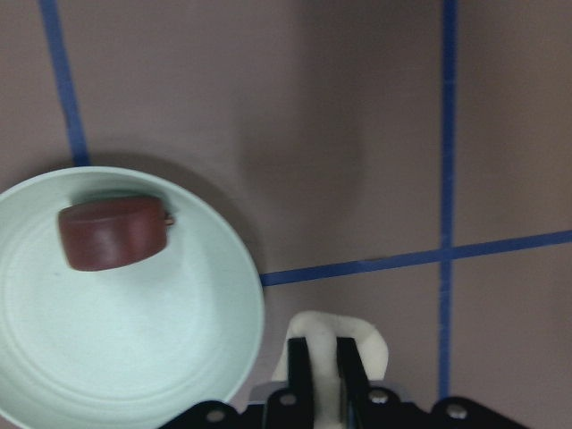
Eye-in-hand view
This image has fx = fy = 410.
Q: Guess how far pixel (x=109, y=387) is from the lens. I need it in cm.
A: 30.0 centimetres
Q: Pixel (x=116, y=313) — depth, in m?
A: 0.287 metres
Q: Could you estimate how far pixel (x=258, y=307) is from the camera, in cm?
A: 27.4 centimetres
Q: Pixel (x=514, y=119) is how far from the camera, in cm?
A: 28.4 centimetres
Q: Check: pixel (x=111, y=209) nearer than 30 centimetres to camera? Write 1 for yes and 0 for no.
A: 1
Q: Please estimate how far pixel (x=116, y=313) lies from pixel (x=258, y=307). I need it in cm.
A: 10.1 centimetres
